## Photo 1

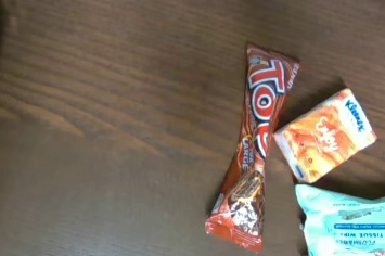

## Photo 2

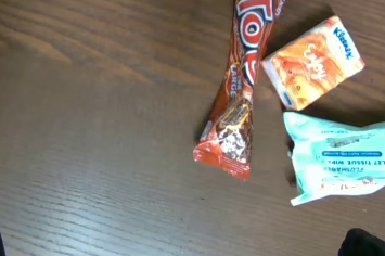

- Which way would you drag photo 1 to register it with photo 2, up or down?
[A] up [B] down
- [A] up
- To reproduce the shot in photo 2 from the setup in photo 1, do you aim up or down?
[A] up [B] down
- [B] down
